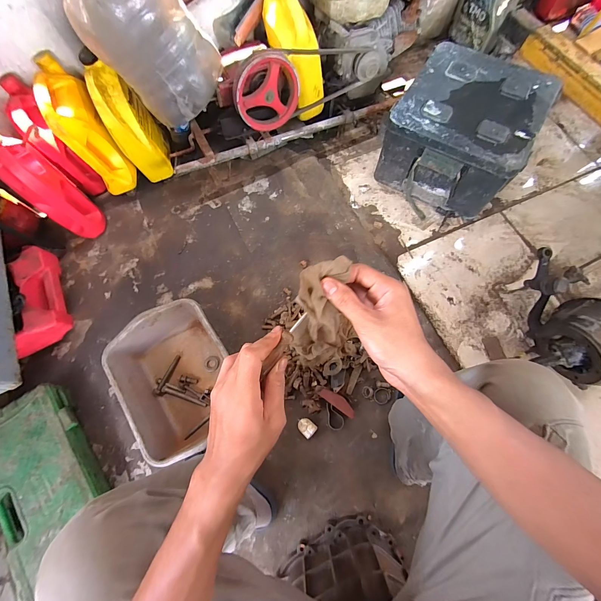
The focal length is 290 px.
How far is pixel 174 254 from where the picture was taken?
911mm

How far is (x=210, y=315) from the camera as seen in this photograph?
32.98 inches

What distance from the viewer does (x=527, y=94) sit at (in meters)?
0.778

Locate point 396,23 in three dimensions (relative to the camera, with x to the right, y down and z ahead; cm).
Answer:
(27.9, -80.8, 83.2)

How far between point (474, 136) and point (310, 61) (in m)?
0.487

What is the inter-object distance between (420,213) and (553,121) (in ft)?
2.077

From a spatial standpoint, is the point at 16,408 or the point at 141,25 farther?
the point at 16,408

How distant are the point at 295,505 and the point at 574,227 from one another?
1.138 m

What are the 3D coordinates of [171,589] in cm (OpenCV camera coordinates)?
(-10.3, 23.1, 22.8)

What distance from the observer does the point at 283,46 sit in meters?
0.751

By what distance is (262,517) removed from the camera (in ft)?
1.978

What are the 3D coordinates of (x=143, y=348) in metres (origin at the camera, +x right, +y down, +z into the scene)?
(-0.422, 0.129, 0.769)

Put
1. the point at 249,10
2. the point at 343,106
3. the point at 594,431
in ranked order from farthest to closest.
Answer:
the point at 343,106 > the point at 249,10 > the point at 594,431

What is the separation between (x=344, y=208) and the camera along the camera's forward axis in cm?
92.9

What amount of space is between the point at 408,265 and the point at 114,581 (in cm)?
87.9

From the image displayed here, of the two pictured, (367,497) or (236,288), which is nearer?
(367,497)

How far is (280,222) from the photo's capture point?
3.017ft

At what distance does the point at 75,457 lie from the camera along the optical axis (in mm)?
665

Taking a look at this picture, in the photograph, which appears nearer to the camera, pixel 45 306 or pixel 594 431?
pixel 594 431

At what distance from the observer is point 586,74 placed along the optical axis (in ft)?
2.821

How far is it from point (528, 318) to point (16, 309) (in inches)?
52.32

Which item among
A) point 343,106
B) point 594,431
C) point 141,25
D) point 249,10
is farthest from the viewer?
point 343,106

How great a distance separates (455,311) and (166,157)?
40.97 inches
